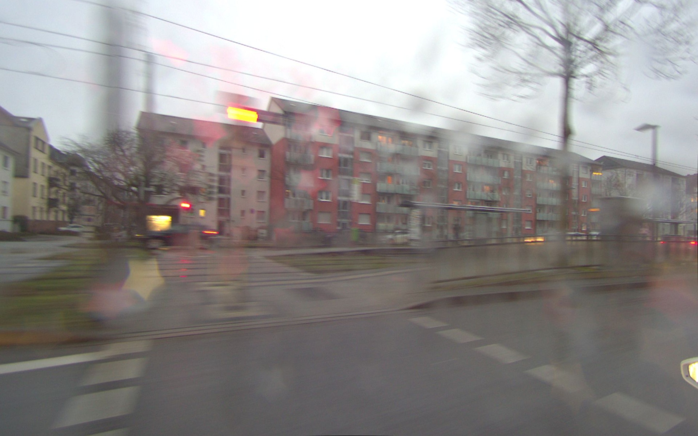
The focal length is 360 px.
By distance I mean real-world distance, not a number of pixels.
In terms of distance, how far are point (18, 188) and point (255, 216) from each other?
3488cm

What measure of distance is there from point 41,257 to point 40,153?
58900 millimetres

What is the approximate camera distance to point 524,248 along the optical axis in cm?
879

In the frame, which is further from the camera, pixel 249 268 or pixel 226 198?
pixel 226 198

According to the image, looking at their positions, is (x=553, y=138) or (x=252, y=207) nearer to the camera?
(x=553, y=138)

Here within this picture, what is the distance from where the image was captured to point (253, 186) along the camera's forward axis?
150 ft

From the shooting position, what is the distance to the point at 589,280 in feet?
29.5

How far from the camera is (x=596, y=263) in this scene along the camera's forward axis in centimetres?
1016

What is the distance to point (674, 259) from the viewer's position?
41.5 ft

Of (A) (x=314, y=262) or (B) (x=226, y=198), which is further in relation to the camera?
(B) (x=226, y=198)

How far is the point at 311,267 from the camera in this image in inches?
422

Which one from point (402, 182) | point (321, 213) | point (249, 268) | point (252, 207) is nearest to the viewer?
point (249, 268)

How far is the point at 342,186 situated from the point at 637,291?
3847cm

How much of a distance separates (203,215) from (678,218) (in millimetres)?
52325

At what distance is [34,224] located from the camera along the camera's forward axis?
175 ft

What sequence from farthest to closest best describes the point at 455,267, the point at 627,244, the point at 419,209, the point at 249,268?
1. the point at 419,209
2. the point at 627,244
3. the point at 249,268
4. the point at 455,267

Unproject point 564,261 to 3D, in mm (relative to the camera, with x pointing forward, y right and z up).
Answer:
(9846, 5862, -1065)

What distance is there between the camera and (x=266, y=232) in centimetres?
3877

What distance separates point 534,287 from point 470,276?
135 cm

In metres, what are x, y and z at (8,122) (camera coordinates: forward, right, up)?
(49.92, -47.79, 13.12)

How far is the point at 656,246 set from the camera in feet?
39.3

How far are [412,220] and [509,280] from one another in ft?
43.6

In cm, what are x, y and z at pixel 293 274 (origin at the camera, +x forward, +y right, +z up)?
(917, -149, -132)
